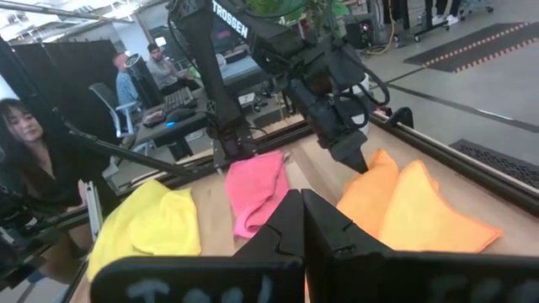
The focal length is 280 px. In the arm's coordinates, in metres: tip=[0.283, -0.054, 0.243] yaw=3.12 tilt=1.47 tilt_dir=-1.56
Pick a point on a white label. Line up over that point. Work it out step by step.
White label: pixel (229, 19)
Going straight down, the gripper lands: below the image
Offset right in the image ~ -0.062 m
Offset up in the image ~ 0.435 m
Image right, in the arm's axes = (cos(yaw), sin(yaw)) = (cos(3.12), sin(3.12)) = (-1.000, 0.022)
Image up, in the arm's axes = (-sin(yaw), cos(yaw)) = (-0.022, -1.000)
Move = offset right * image right + offset up * image up = -0.062 * (-1.000, 0.022) + 0.435 * (-0.022, -1.000) = (0.052, -0.436) m
New position = tip + move = (0.283, -0.054) + (0.052, -0.436) = (0.335, -0.490) m
Distance to move = sqrt(0.052**2 + (-0.436)**2) = 0.439 m
Lined up before the move (within 0.02 m)? 0.439 >= 0.02, so no
